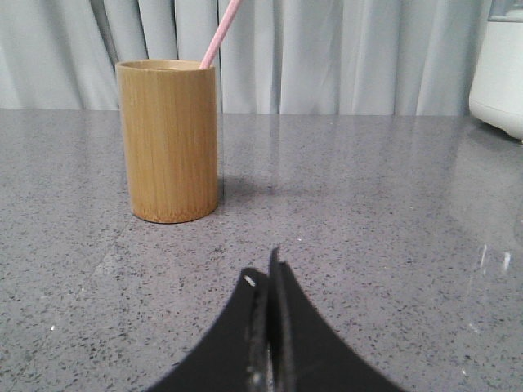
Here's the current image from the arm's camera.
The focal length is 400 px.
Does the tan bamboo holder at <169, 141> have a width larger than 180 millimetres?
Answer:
no
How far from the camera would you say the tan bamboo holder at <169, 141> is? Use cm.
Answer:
I'd say 32.5 centimetres.
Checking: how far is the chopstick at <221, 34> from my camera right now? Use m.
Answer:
It's 0.321 metres away.
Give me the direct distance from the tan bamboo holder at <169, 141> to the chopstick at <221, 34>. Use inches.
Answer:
I'd say 3.7 inches.
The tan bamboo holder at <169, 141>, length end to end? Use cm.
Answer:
It comes to about 15.0 centimetres.
